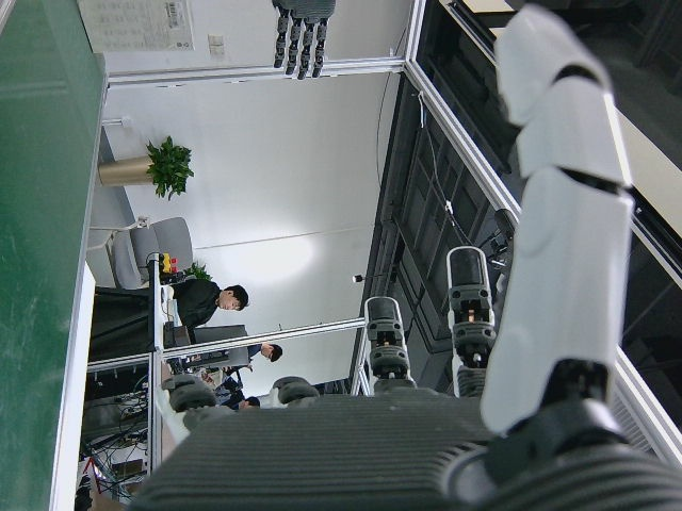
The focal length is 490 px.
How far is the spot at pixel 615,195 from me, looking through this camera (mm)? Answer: 136
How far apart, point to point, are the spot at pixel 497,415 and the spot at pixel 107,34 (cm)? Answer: 93.1
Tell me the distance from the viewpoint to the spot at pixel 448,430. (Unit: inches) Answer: 4.3
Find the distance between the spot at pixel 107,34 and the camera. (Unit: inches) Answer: 32.6
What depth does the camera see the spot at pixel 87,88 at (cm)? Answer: 78.5
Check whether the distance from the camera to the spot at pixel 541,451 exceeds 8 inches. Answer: No
